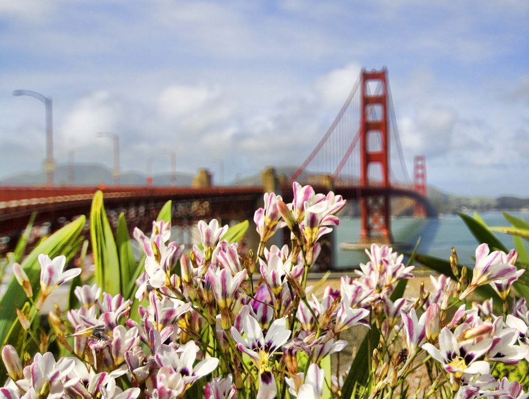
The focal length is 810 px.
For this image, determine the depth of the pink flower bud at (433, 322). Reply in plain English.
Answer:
Approximately 49.9 centimeters.
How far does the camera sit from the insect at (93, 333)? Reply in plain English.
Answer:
The depth is 53.8 centimeters.
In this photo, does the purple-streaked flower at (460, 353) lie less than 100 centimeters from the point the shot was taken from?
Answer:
yes
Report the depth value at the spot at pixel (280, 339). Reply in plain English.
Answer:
Maybe 50.5 centimeters.
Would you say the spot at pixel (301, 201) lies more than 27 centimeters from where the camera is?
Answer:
yes
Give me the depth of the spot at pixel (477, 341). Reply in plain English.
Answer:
48.8 centimeters from the camera.
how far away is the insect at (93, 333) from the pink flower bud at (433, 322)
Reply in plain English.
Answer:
~22.2 centimeters
